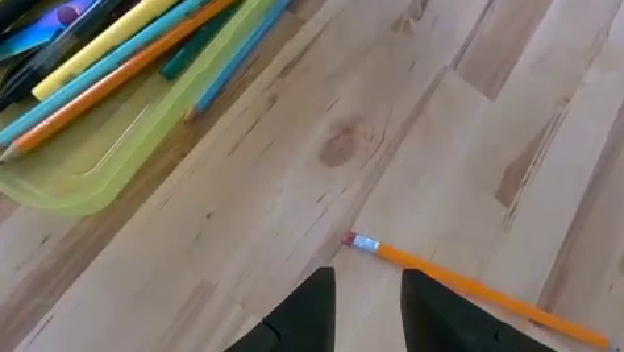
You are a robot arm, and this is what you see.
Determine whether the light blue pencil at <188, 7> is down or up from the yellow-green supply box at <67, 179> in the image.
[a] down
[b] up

[b] up

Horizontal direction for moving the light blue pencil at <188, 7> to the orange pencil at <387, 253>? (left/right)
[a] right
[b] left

[a] right

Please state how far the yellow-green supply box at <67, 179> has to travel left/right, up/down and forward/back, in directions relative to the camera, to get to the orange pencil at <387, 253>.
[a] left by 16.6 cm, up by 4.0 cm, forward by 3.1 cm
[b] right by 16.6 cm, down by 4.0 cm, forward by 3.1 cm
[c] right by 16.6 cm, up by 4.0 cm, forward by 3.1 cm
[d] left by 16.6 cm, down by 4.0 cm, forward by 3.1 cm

[b] right by 16.6 cm, down by 4.0 cm, forward by 3.1 cm

